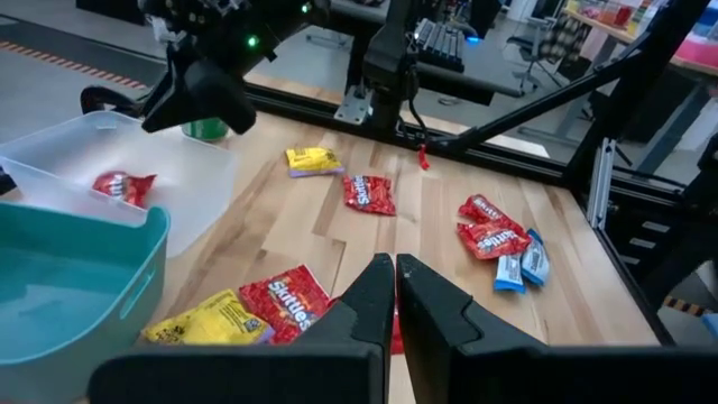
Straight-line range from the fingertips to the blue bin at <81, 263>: 0.338 m.
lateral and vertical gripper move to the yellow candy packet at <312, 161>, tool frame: 0.083 m left, 0.064 m down.
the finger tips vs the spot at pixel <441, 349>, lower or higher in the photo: Higher.
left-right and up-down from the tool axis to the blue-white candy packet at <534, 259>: 0.200 m right, 0.159 m down.
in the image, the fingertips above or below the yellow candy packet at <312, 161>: Below.
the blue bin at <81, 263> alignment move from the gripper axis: 0.262 m left, 0.103 m down.
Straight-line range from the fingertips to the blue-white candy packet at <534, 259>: 0.393 m.
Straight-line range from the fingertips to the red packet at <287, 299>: 0.249 m.
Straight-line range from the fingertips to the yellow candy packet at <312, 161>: 0.431 m.
